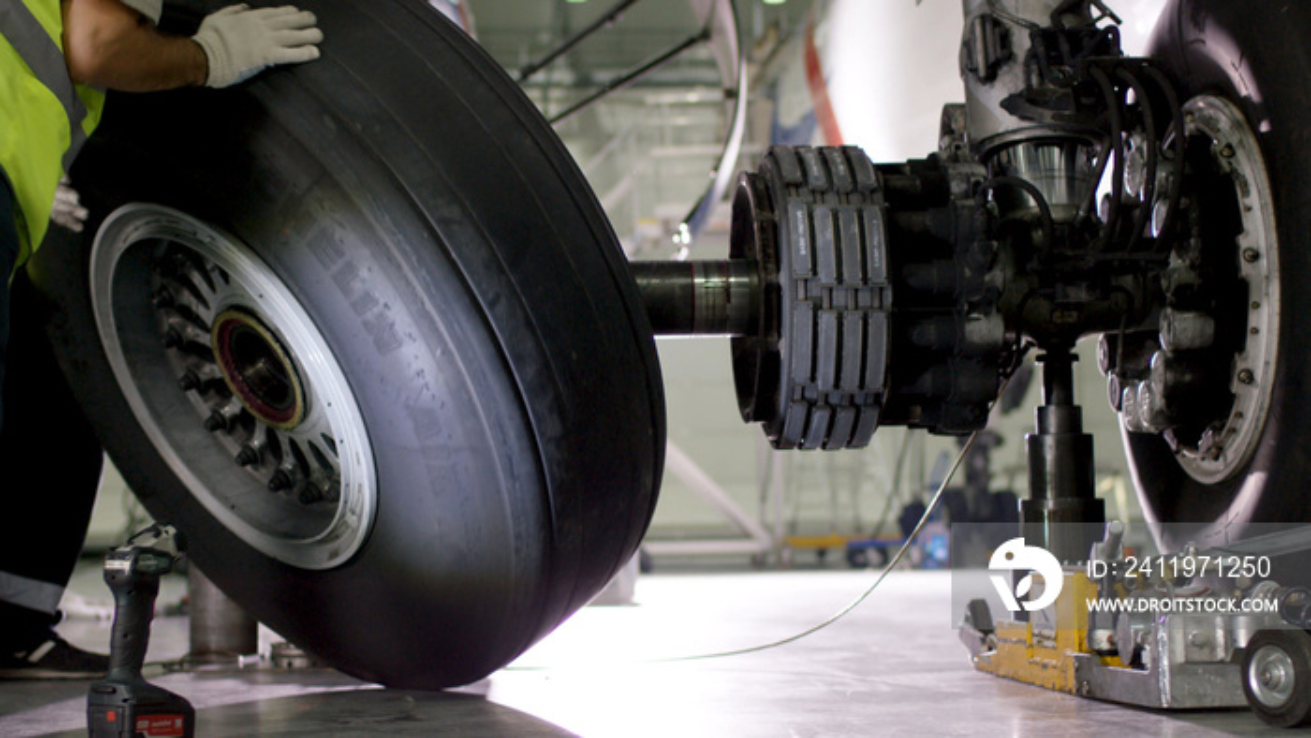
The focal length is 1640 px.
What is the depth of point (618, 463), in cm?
206.5
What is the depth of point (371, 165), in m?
1.963
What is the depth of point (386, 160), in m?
1.961
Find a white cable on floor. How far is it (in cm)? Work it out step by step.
Position in the image: (868, 590)
Edge pixels: (504, 669), (1025, 351)
Size in the image = √((1025 − 504)² + (669 − 351)²) = 610 px
True size ≈ 101.5 cm
Distance = focal length × true size ÷ size in the image = 1640 × 101.5 ÷ 610 = 272.9 cm
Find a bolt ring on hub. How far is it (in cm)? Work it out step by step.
Position in the image: (1259, 287)
Edge pixels: (1237, 107), (1244, 467)
Size in the image = √((1244 − 1237)² + (467 − 107)²) = 360 px
True size ≈ 52.3 cm
Distance = focal length × true size ÷ size in the image = 1640 × 52.3 ÷ 360 = 238.3 cm
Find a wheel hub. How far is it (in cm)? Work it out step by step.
Position in the image: (235, 384)
Edge pixels: (118, 212), (347, 557)
Size in the image = √((347 − 118)² + (557 − 212)²) = 414 px
True size ≈ 57.6 cm
Distance = focal length × true size ÷ size in the image = 1640 × 57.6 ÷ 414 = 228.2 cm
